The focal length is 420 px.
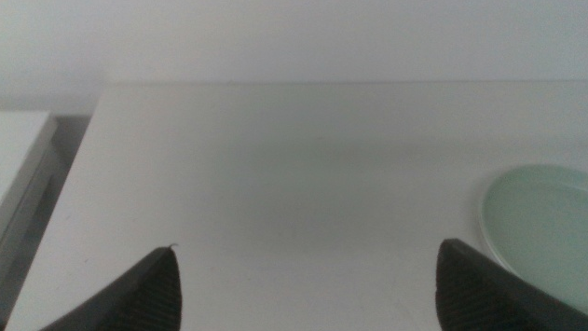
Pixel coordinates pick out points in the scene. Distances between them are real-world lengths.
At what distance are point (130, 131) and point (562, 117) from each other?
1.889 feet

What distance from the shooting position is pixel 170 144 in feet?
1.711

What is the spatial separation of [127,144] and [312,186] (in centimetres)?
23.4

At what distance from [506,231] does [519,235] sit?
1.3 cm

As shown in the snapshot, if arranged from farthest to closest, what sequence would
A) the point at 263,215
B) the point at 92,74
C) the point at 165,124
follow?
the point at 92,74 → the point at 165,124 → the point at 263,215

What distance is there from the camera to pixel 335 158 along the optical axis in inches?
20.17

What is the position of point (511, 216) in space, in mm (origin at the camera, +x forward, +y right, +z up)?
(456, 233, -55)

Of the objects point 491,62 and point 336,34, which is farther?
point 491,62

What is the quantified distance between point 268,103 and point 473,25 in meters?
0.288

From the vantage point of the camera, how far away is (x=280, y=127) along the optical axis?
0.550 metres

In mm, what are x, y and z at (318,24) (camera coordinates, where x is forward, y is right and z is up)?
(542, 31, 180)

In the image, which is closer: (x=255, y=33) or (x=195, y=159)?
(x=195, y=159)

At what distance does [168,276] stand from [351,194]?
379 mm

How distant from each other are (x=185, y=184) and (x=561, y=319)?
43.7 cm

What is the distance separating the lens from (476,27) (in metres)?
0.556

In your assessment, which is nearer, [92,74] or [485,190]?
[485,190]

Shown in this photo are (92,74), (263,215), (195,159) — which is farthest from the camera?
(92,74)

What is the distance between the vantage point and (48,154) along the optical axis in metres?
0.540

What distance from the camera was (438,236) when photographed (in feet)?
1.435

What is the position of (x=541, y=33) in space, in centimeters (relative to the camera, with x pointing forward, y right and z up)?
(56.5, 33.0, 17.7)

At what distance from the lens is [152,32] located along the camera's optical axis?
54.2 cm

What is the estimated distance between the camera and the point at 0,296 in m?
0.420

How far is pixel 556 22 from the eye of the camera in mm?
555
